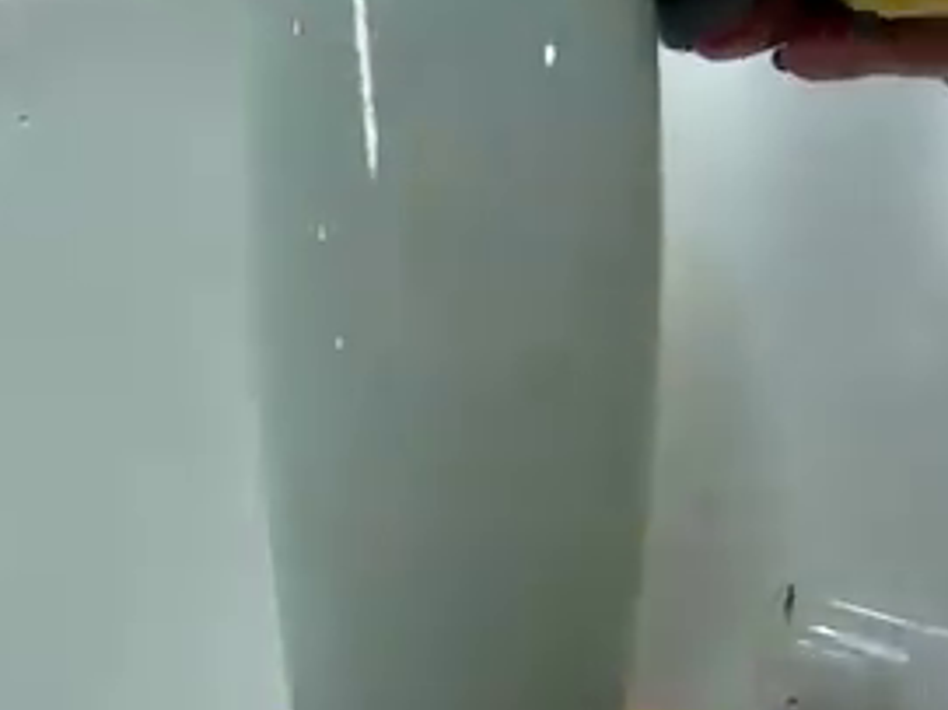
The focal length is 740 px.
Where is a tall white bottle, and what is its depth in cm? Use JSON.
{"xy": [456, 127], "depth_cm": 5.5}
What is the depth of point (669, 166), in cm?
28.5
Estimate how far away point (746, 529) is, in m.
0.154
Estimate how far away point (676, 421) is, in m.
0.180
